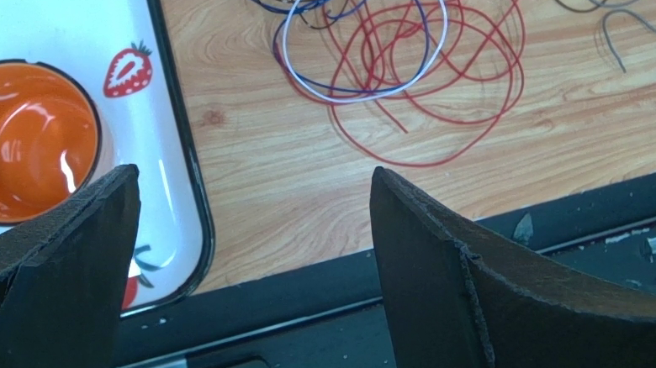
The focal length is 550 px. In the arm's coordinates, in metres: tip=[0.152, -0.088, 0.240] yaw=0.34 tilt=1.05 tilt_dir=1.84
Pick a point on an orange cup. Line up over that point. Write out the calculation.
Orange cup: at (16, 147)
Going straight down, the gripper lands at: (211, 196)
Error right in the image: about -0.128 m
Error up in the image: about 0.028 m
Image right, in the arm's axes = (cos(yaw), sin(yaw)) = (cos(0.34), sin(0.34)) = (0.943, 0.333)
Image up, in the arm's axes = (-sin(yaw), cos(yaw)) = (-0.333, 0.943)
Move = error right * image right + error up * image up = -0.128 * (0.943, 0.333) + 0.028 * (-0.333, 0.943) = (-0.130, -0.016) m
New position = tip + move = (0.152, -0.088) + (-0.130, -0.016) = (0.022, -0.104) m
Distance to move = sqrt((-0.130)^2 + (-0.016)^2) = 0.131 m
Lined up before the move (within 0.02 m)? 0.131 >= 0.02, so no
